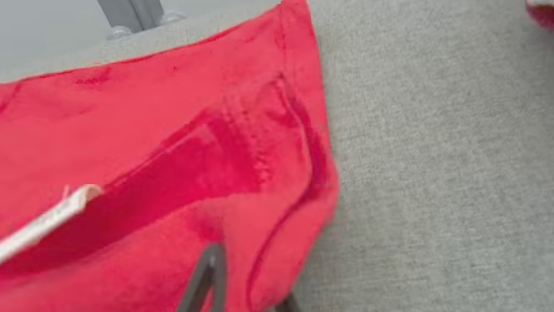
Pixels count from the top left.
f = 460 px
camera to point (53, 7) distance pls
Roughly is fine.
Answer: ~59 cm
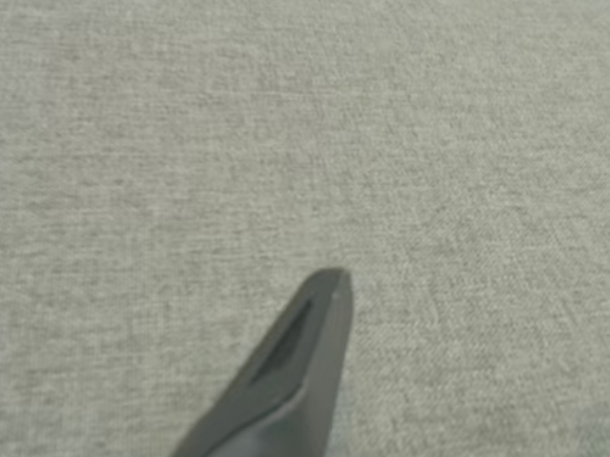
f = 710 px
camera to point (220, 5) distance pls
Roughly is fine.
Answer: ~22 cm
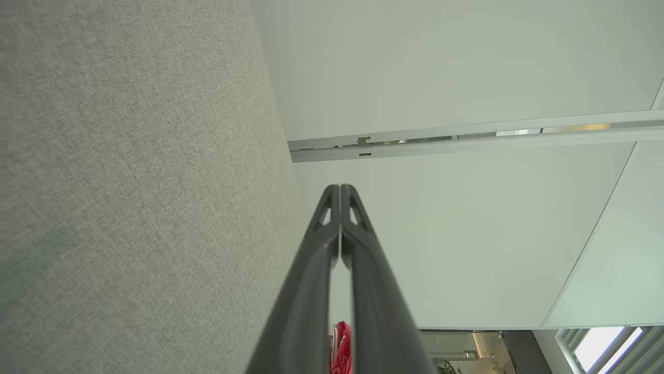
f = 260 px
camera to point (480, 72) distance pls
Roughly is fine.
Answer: ~61 cm
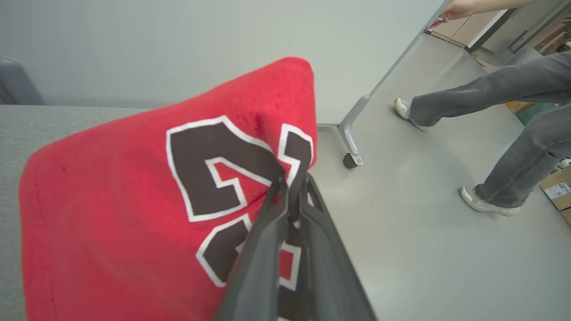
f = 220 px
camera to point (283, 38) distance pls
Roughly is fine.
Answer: ~54 cm
